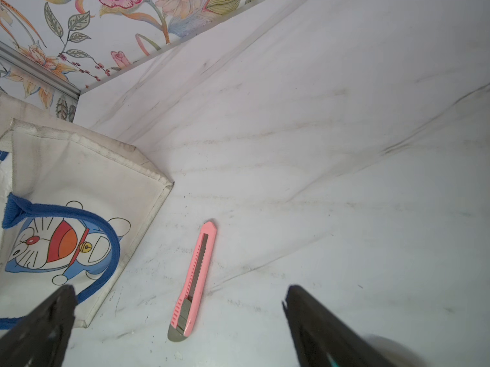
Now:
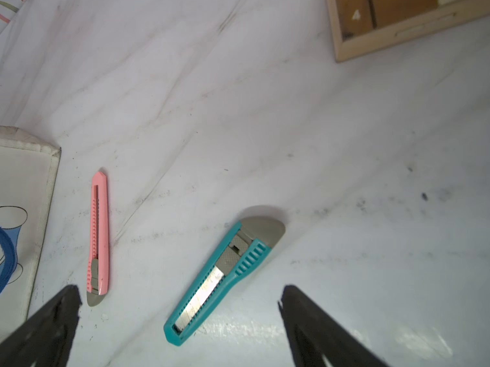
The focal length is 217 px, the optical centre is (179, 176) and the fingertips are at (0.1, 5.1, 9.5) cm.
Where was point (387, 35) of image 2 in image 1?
out of view
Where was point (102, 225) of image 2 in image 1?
[203, 272]
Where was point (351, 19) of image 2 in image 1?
out of view
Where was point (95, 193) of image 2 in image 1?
[203, 240]
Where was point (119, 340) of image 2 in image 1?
out of view
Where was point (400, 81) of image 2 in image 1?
out of view
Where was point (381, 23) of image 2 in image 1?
out of view
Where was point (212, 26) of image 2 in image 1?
[376, 145]
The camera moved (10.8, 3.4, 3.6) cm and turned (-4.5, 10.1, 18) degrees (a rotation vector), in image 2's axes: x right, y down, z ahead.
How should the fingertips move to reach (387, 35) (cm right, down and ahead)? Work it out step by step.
Match in image 1: out of view, so can't triangulate
Estimated depth ≈ 13.6 cm
Right of the camera ≈ 13.1 cm
Down from the camera ≈ -8.2 cm
From the fingertips = (right, down, depth) - fingertips = (13.1, -8.2, 13.6) - (0.1, 5.1, 9.5) = (13.0, -13.3, 4.1) cm
Between the fingers? no
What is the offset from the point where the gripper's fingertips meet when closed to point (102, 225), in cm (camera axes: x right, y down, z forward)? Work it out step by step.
Match in image 1: (203, 272)
Lens distortion: small
With the camera's turn undone = (203, 272) rotated by (4.5, -10.1, -18) degrees = (190, 246)
Parallax in x = 190 - 102 = 88 px
Pixels from centre = 190 - 179 = 11 px
Depth = (focal length × move right - pixels from centre × move ahead) / parallax = (217 × 10.8 - 11 × 3.6) / 88 = (2343.6 - 39.6) / 88 = 2304 / 88 = 26.2 cm
Right of the camera ≈ -9.2 cm
Down from the camera ≈ 5.5 cm
From the fingertips = (right, down, depth) - fingertips = (-9.2, 5.5, 26.2) - (0.1, 5.1, 9.5) = (-9.3, 0.4, 16.7) cm
Between the fingers? no
